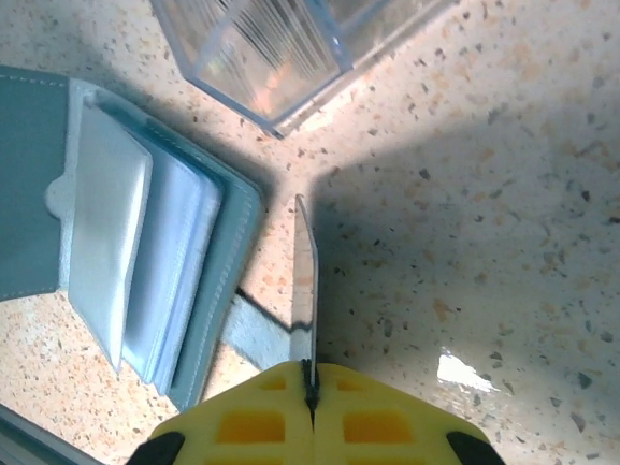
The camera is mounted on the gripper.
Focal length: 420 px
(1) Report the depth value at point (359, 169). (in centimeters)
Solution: 11.5 cm
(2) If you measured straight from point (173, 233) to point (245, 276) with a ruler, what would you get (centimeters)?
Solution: 2.8 cm
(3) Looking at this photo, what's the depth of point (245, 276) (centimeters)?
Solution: 14.5 cm
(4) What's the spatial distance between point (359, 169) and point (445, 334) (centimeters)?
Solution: 4.9 cm
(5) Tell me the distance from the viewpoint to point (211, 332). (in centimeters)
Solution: 14.9 cm
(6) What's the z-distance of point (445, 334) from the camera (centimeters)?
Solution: 10.9 cm
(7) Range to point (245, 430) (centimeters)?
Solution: 7.1 cm
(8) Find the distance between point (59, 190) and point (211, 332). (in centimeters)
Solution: 9.3 cm
